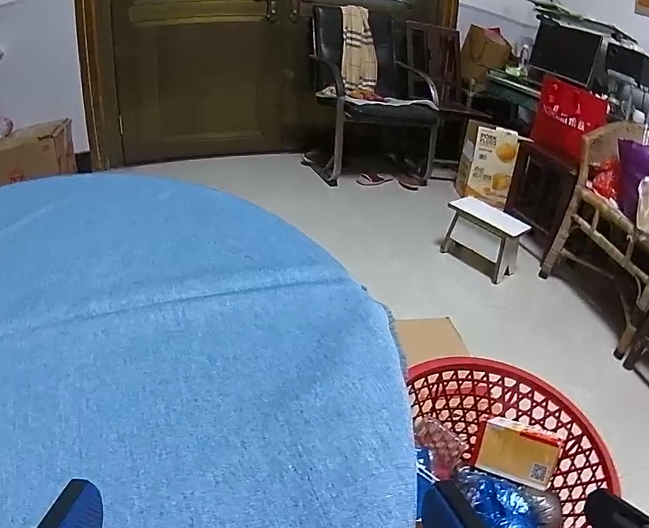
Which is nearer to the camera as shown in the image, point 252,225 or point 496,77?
point 252,225

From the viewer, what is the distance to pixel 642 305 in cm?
127.6

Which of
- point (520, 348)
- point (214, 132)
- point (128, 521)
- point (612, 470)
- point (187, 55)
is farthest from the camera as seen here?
point (214, 132)

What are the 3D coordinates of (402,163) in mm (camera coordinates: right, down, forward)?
(493, -635, 2746)

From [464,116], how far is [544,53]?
2.254 ft

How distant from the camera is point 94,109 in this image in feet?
7.146

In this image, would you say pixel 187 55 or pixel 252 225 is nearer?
pixel 252 225

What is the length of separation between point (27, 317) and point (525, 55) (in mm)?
2909

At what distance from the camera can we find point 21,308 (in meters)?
0.330

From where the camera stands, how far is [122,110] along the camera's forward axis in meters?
2.288

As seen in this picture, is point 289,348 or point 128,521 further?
point 289,348

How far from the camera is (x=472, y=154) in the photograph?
7.469ft

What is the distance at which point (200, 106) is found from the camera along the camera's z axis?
2450 millimetres

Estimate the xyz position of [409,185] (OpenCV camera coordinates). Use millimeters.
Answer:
(468, -440, 2432)

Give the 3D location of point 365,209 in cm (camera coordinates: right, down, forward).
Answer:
(19.1, -25.3, 207.4)

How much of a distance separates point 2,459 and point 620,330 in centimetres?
191.3

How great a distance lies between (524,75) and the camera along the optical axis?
2312 millimetres

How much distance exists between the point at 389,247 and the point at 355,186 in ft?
2.094

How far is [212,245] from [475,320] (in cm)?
118.4

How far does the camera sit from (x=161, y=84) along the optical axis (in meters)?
2.304

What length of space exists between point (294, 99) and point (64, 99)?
132.4 cm

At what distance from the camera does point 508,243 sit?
1.608 metres

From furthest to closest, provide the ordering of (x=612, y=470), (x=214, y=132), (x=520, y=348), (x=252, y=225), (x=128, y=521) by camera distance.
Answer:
(x=214, y=132) > (x=520, y=348) > (x=252, y=225) > (x=612, y=470) > (x=128, y=521)
